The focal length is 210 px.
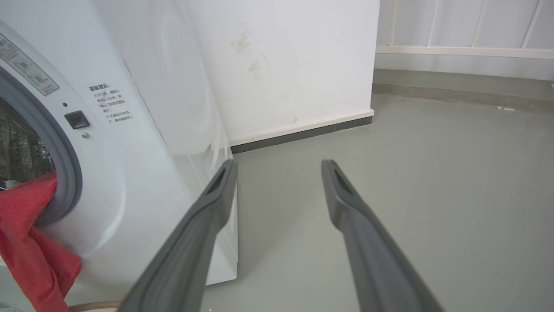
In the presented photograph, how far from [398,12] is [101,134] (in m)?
1.541

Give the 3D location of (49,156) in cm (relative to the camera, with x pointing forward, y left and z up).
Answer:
(30.6, 33.8, -0.5)

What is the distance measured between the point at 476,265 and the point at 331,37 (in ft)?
2.676

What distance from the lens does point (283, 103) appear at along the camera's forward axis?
0.921 meters

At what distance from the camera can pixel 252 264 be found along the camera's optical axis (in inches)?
22.96

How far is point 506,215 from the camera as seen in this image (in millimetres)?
568

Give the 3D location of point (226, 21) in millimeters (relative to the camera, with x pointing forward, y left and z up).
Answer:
(728, 168, 454)

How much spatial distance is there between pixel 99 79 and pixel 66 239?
0.353m

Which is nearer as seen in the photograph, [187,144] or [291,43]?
[187,144]

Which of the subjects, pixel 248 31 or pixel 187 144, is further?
pixel 248 31

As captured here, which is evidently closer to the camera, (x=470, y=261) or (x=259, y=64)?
(x=470, y=261)

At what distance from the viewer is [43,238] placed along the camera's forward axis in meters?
0.336

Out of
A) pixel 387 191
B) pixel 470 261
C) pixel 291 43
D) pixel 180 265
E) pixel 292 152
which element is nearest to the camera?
pixel 180 265

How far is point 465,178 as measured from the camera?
696mm

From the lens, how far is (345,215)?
0.086 meters

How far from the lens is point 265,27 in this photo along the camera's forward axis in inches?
29.73

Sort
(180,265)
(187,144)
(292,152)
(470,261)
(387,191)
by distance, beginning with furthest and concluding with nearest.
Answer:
(292,152)
(387,191)
(470,261)
(187,144)
(180,265)

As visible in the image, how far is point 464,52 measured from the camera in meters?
1.186

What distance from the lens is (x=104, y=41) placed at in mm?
217

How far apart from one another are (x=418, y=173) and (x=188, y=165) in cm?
75.9

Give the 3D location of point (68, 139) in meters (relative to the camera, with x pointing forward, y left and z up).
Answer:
(0.287, 0.289, 0.019)

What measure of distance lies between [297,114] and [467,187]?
659 mm

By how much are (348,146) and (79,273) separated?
917 millimetres
